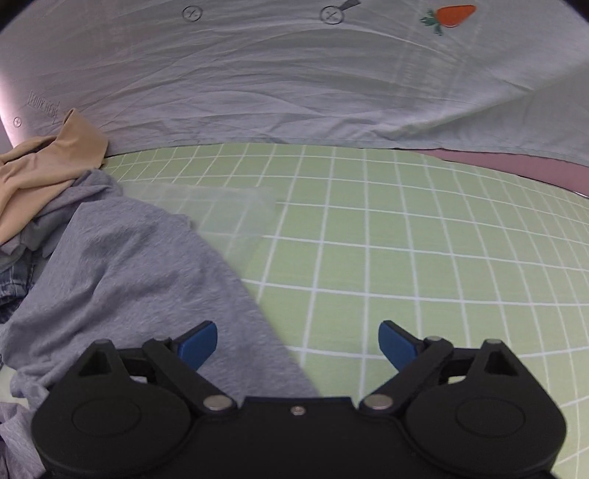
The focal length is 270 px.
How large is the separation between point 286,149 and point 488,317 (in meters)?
0.292

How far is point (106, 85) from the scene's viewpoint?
32.0cm

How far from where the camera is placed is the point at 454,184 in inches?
10.93

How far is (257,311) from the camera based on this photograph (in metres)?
0.169

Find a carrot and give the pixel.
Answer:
[448,16]

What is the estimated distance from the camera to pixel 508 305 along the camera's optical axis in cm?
17.3

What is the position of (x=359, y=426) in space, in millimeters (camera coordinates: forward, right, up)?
(48, 12, -35)

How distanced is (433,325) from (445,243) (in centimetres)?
8.6

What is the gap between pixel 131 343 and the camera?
0.150 metres

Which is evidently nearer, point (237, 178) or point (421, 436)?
point (421, 436)

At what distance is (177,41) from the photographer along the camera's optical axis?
0.274m

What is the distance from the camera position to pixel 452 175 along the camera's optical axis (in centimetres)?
28.9

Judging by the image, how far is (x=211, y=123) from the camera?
0.351m

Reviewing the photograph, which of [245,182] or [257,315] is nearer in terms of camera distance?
[257,315]

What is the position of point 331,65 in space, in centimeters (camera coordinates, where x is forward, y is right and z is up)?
(27.8, 3.9, 23.6)

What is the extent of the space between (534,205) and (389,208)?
0.217 m

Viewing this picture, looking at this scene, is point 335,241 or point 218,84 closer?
point 335,241

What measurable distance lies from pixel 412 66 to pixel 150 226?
0.336 metres
